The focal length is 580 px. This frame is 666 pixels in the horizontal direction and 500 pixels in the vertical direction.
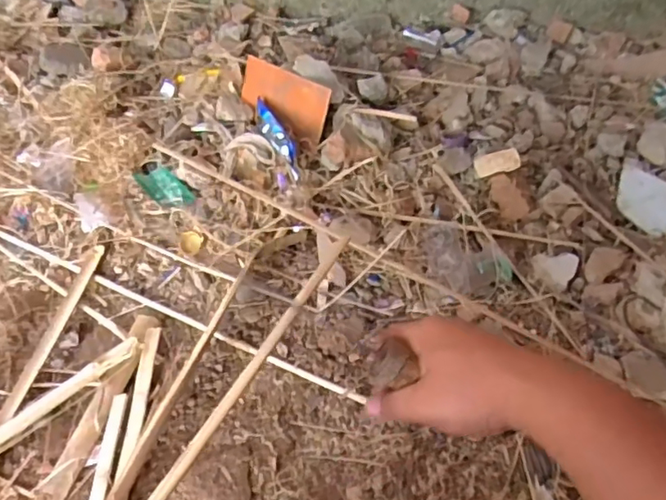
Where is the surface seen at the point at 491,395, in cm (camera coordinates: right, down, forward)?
(9.7, 8.9, 35.0)

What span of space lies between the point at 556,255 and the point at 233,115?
64.3cm

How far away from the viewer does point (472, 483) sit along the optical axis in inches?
30.16

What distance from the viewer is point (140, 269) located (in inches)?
38.53

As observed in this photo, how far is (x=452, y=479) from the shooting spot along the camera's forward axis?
77.1cm

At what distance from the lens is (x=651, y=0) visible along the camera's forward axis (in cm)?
129.2

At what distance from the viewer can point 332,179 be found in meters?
1.031

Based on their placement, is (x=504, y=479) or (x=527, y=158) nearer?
(x=504, y=479)

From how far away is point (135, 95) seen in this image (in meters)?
1.186

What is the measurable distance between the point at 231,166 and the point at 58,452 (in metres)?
0.529

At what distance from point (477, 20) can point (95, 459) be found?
1198mm

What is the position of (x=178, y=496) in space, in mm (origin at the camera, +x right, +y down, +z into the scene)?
(-203, 324, 765)

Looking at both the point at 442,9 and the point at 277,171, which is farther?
the point at 442,9

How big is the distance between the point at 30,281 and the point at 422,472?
701 millimetres

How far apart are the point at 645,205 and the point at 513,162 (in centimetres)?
26.2

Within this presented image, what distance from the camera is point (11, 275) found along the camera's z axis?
0.981 metres

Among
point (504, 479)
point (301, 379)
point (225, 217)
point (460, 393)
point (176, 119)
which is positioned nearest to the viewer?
point (460, 393)

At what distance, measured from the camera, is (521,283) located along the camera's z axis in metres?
0.941

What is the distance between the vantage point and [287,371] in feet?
2.857

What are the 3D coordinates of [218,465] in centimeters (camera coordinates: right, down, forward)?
(-15.5, 29.1, 78.5)

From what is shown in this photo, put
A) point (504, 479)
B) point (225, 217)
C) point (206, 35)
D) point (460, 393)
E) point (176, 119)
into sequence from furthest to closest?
point (206, 35), point (176, 119), point (225, 217), point (504, 479), point (460, 393)

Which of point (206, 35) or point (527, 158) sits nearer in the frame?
point (527, 158)

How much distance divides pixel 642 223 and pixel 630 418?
32.62 inches
